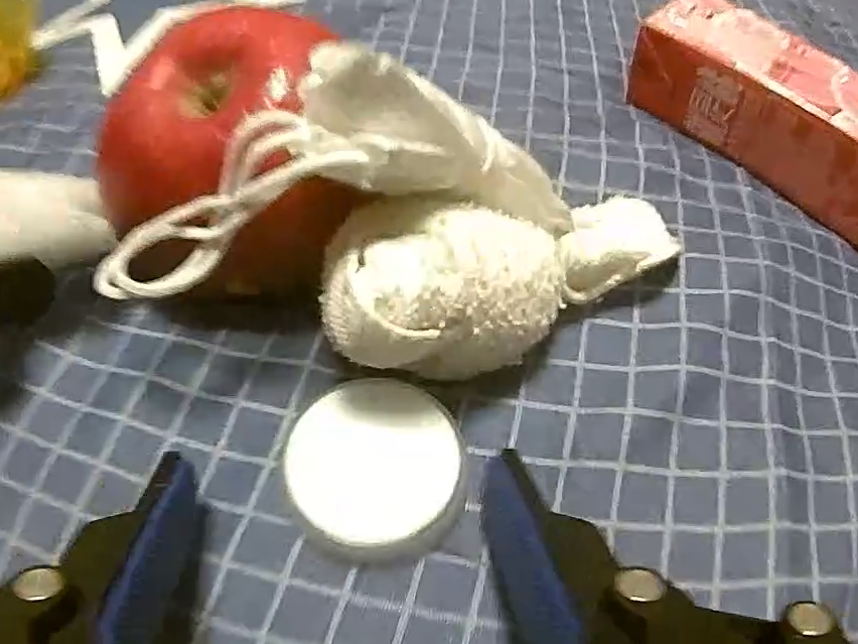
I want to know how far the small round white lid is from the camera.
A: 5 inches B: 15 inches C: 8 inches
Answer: A: 5 inches
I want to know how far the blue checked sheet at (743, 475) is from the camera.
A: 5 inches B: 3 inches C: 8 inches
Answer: A: 5 inches
